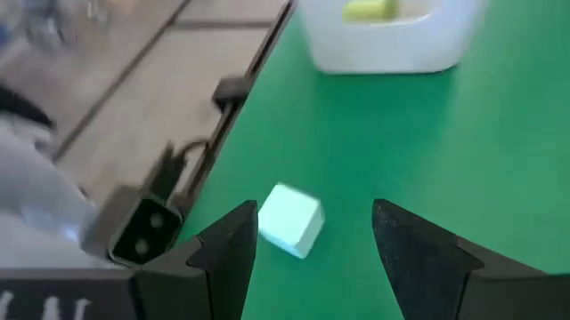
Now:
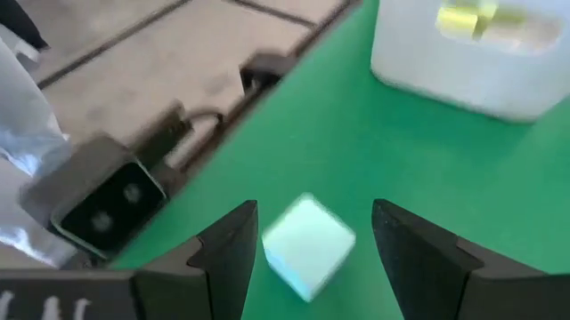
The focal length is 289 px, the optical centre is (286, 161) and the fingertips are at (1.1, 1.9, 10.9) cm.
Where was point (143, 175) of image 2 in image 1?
[158, 206]
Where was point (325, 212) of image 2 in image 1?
[295, 191]
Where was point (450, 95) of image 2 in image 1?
[383, 67]
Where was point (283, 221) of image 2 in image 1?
[265, 206]
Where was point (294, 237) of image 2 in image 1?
[275, 214]
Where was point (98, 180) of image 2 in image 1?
[129, 218]
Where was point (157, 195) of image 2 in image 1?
[174, 217]
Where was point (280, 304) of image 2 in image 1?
[283, 265]
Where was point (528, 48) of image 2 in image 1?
[422, 16]
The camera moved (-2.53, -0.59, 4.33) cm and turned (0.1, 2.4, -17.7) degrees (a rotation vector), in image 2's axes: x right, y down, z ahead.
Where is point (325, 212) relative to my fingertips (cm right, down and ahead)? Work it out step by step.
In image 1: (295, 191)
Lens distortion: small
Without the rotation = (295, 191) rotated by (-0.1, -2.4, 17.7) degrees = (273, 191)
Shift in x = 273 − 325 = -52 px
Pixels from centre = 273 − 286 = -13 px
Depth = (focal length × move right − pixels from centre × move ahead) ÷ shift = (289 × (-2.53) − (-13) × 4.33) ÷ (-52) = (-731.17 − (-56.29)) ÷ (-52) = -674.88 ÷ (-52) = 13.0 cm
Right of the camera = (x − centre x) × depth ÷ focal length = (325 − 286) × 13.0 ÷ 289 = 1.8 cm
Down from the camera = (y − centre y) × depth ÷ focal length = (212 − 161) × 13.0 ÷ 289 = 2.3 cm
From the fingertips = (right, down, depth) − fingertips = (1.8, 2.3, 13.0) − (1.1, 1.9, 10.9) = (0.7, 0.4, 2.1) cm
Between the fingers? no
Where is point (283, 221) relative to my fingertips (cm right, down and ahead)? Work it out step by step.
In image 1: (265, 206)
Lens distortion: small
Without the rotation = (265, 206) rotated by (-0.1, -2.4, 17.7) degrees = (240, 196)
Shift in x = 240 − 283 = -43 px
Pixels from centre = 240 − 286 = -46 px
Depth = (focal length × move right − pixels from centre × move ahead) ÷ shift = (289 × (-2.53) − (-46) × 4.33) ÷ (-43) = (-731.17 − (-199.18)) ÷ (-43) = -531.99 ÷ (-43) = 12.4 cm
Right of the camera = (x − centre x) × depth ÷ focal length = (283 − 286) × 12.4 ÷ 289 = -0.1 cm
Down from the camera = (y − centre y) × depth ÷ focal length = (221 − 161) × 12.4 ÷ 289 = 2.6 cm
From the fingertips = (right, down, depth) − fingertips = (-0.1, 2.6, 12.4) − (1.1, 1.9, 10.9) = (-1.2, 0.7, 1.5) cm
Between the fingers? maybe
